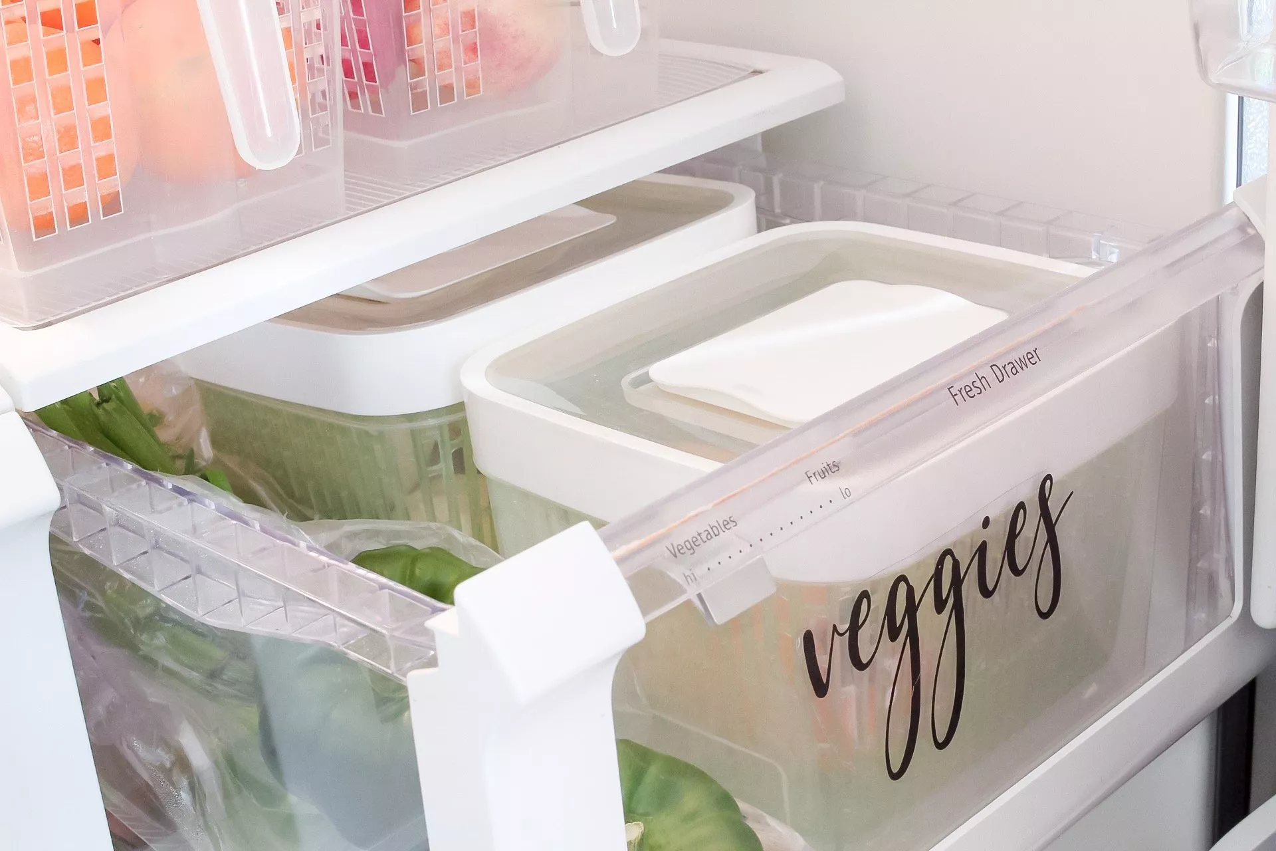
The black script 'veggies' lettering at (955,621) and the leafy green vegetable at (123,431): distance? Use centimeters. The leafy green vegetable at (123,431) lies at a distance from the black script 'veggies' lettering at (955,621) of about 35.2 cm.
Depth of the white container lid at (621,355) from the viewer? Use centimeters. Looking through the camera, the white container lid at (621,355) is about 87.2 cm away.
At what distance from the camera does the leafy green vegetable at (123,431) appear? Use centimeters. The distance between the lens and the leafy green vegetable at (123,431) is 86.7 cm.
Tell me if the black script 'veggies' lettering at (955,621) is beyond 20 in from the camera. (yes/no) yes
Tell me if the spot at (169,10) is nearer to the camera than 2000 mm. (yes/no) yes
